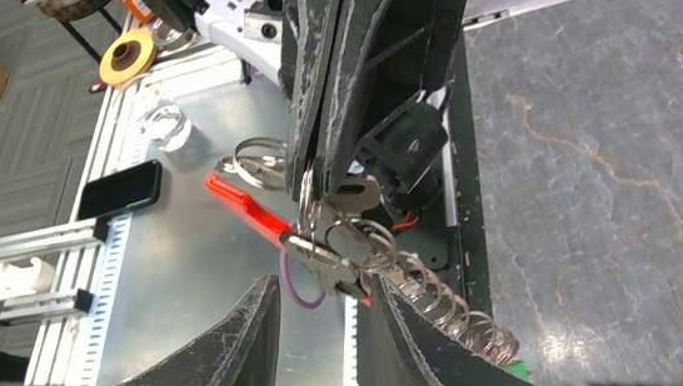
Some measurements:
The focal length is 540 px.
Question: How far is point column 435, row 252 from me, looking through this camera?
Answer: around 58.4 cm

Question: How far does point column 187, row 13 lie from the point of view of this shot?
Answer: around 50.7 cm

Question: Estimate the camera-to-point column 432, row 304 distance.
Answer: around 17.0 cm

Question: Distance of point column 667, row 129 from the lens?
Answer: around 56.7 cm

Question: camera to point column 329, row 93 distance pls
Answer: around 14.0 cm

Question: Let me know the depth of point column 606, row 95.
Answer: around 61.1 cm

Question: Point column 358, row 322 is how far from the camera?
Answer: around 57.9 cm

